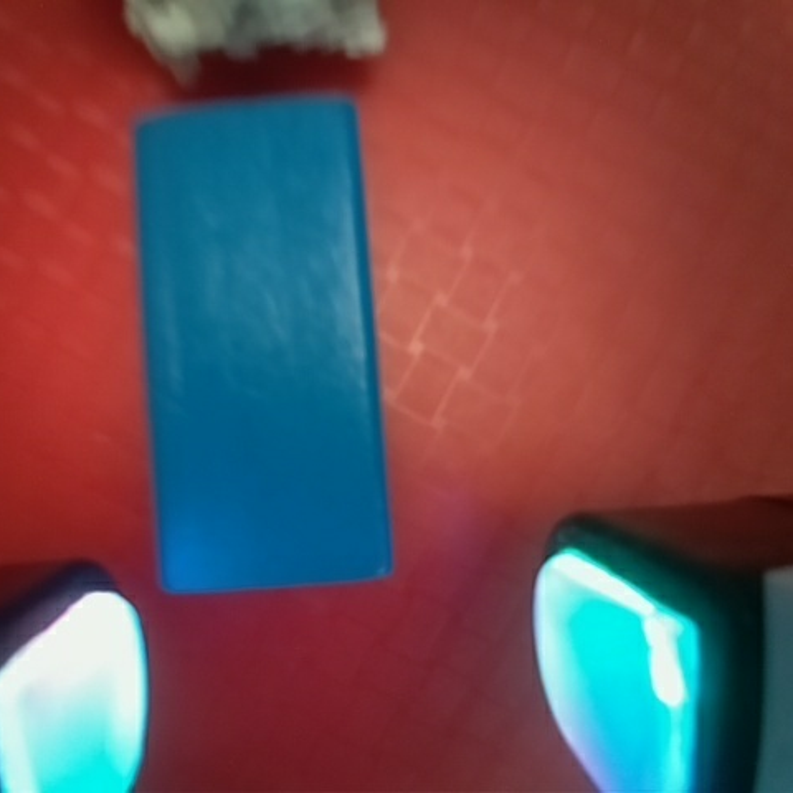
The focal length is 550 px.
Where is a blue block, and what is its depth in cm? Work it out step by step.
Pixel: (258, 301)
Endpoints: (244, 104), (277, 585)
Size in pixels = √((277 - 244)² + (585 - 104)²) = 482 px
True size ≈ 6.0 cm
Distance from the camera = focal length · true size / size in pixels = 550 · 6.0 / 482 = 6.8 cm
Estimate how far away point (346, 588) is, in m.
0.080
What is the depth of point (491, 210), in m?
0.081
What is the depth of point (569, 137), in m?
0.082
